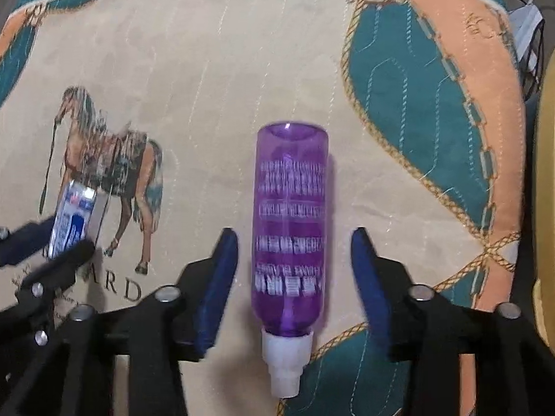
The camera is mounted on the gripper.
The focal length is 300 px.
1. Not the length, the width: how wide is the purple bottle?
[A] 0.8 inches
[B] 1.2 inches
B
2. Estimate the camera's range to the purple bottle.
[A] 4.5 inches
[B] 30.0 inches
[C] 15.9 inches
[D] 8.4 inches
A
